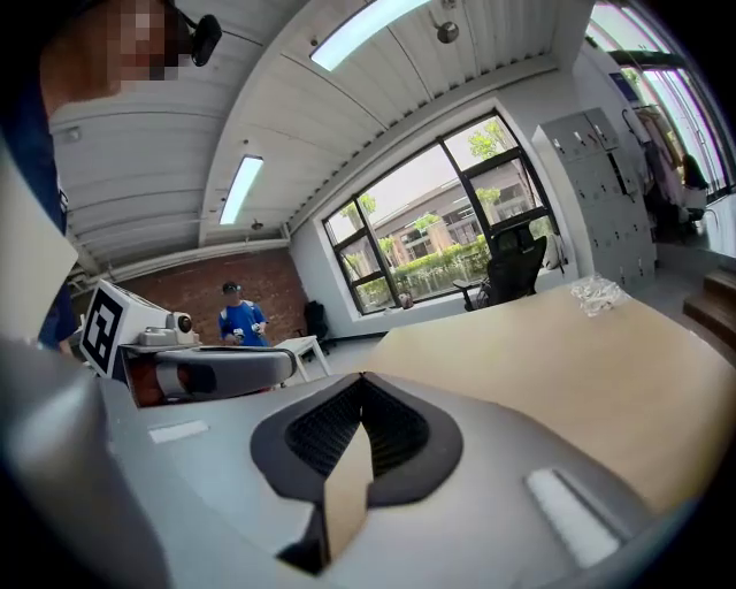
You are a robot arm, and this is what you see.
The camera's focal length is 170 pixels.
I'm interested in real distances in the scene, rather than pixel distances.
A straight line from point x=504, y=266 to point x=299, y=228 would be 350 centimeters long.
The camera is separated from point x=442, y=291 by 246 centimeters.
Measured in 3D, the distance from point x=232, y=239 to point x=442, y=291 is 388 centimeters.
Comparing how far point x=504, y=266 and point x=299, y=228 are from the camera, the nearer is point x=504, y=266.
